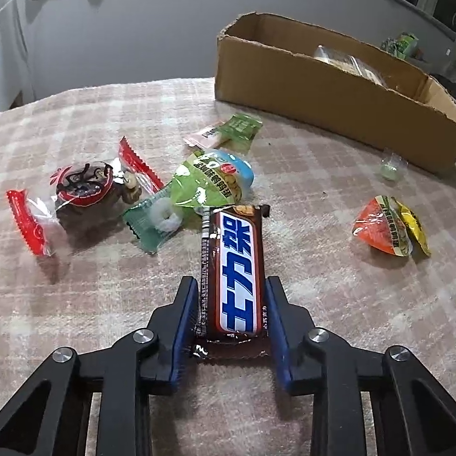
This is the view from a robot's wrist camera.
Prompt: How far into the scene is the brown chocolate bar at (232, 326), counting from the camera, in mm? Leave out the unit.
Response: 99

Prompt: Find the true width of the brown chocolate bar at (232, 326). Measure in mm. Leave out the unit.
Response: 26

Prompt: From the camera, how far is the cardboard box, in mm? Leave out the unit.
Response: 195

